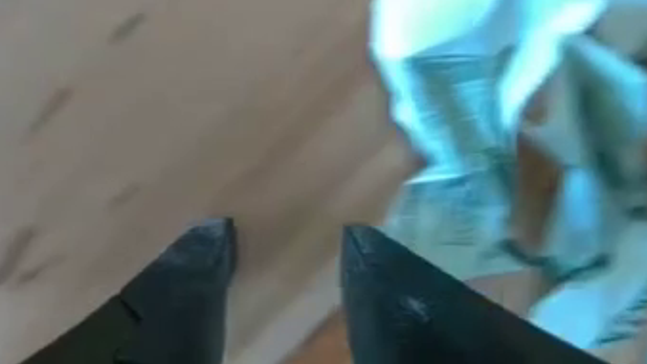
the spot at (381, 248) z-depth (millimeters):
97
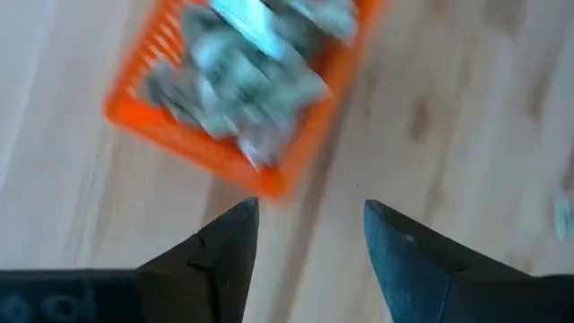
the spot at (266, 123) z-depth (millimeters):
172
